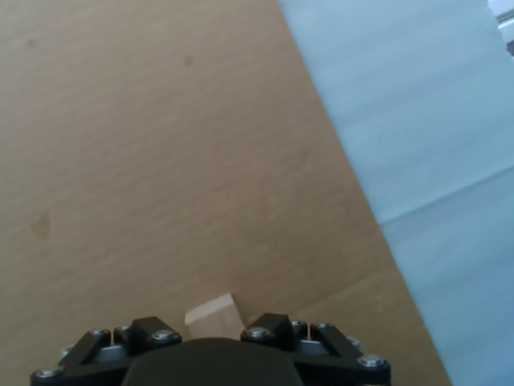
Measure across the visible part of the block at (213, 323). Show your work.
Physical span ≈ 2.8 cm
Opposite edges: (190, 333), (239, 313)
Span in pixels = √((239 − 190)² + (333 − 313)²) = 53 px
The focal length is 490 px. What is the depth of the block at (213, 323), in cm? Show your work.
Depth = focal length × physical span ÷ span in pixels = 490 × 2.8 ÷ 53 = 25.9 cm
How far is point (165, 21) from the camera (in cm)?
29.9
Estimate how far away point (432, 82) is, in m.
0.311
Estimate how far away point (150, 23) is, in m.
0.298
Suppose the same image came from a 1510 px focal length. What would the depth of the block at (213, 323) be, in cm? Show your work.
Depth = focal length × physical span ÷ span in pixels = 1510 × 2.8 ÷ 53 = 79.8 cm
